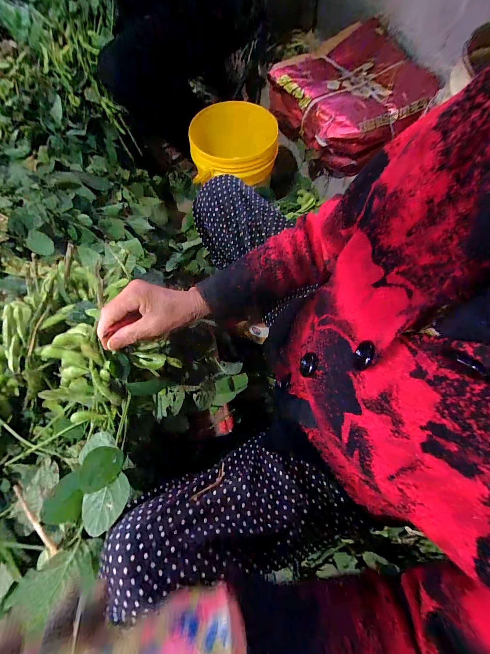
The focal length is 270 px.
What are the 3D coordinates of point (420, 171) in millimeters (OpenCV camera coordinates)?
(126, -112, 197)

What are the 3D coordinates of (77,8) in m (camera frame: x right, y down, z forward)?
(-0.379, -0.721, 0.619)

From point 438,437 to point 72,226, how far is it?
70.2 cm

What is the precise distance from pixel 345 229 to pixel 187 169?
88.4 centimetres

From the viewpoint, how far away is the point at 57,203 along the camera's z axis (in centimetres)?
56.1

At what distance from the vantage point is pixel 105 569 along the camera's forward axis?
0.258 m

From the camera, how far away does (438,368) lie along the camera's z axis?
18.6cm

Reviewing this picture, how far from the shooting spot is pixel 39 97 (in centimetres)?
64.5

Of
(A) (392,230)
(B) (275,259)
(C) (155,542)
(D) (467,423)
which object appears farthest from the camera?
(B) (275,259)

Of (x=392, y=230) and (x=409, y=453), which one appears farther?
(x=392, y=230)

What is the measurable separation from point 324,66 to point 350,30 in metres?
0.174

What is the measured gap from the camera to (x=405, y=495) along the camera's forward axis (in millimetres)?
188

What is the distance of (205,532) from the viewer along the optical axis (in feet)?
0.895

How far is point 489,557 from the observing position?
0.460ft

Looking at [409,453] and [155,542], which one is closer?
[409,453]

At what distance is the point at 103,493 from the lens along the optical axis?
30.1 centimetres

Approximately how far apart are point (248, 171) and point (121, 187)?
34.8cm

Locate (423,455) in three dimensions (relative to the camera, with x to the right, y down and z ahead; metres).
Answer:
(0.128, 0.092, 0.195)

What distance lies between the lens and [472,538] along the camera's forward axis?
0.148 m

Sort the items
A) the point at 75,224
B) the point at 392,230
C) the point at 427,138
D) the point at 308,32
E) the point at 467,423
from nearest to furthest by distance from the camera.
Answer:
the point at 467,423, the point at 427,138, the point at 392,230, the point at 75,224, the point at 308,32

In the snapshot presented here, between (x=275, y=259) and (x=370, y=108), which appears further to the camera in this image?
(x=370, y=108)

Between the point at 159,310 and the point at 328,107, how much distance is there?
73.7 cm

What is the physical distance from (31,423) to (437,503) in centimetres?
47.6
